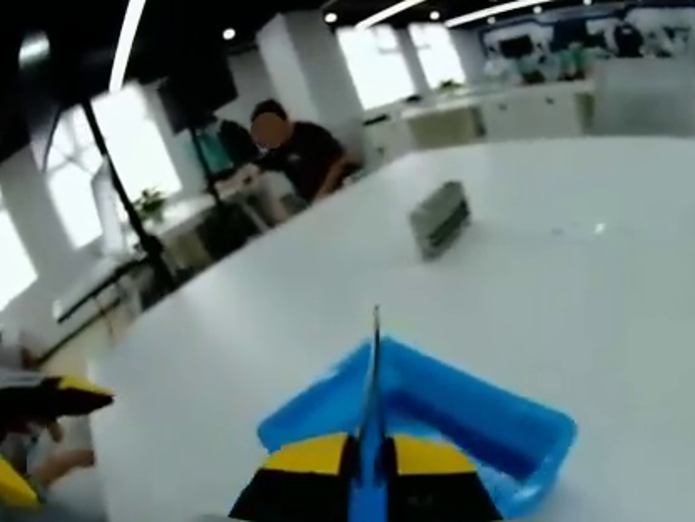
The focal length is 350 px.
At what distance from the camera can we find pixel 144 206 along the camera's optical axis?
2713mm

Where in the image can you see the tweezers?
(373, 378)

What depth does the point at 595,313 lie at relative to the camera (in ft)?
0.860

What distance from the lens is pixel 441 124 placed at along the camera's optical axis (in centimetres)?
298.4

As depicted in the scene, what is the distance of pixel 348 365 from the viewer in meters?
0.258

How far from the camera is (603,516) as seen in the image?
0.120 meters

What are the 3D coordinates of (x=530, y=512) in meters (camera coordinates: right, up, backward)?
(0.104, -0.147, -0.146)

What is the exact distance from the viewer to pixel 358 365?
263 mm

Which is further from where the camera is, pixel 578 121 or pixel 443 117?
pixel 443 117

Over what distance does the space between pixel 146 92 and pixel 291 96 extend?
1813 mm

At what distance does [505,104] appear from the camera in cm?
220.3

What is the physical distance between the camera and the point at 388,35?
492.0 centimetres

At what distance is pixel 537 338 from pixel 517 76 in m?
5.388

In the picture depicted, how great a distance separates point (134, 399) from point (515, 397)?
46.7 centimetres

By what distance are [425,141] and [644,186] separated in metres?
2.873

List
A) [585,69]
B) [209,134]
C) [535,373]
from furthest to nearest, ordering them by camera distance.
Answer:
[585,69] > [209,134] > [535,373]

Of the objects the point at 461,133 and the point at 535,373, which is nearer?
the point at 535,373

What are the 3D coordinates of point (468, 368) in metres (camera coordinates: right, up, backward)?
(0.101, -0.091, -0.275)
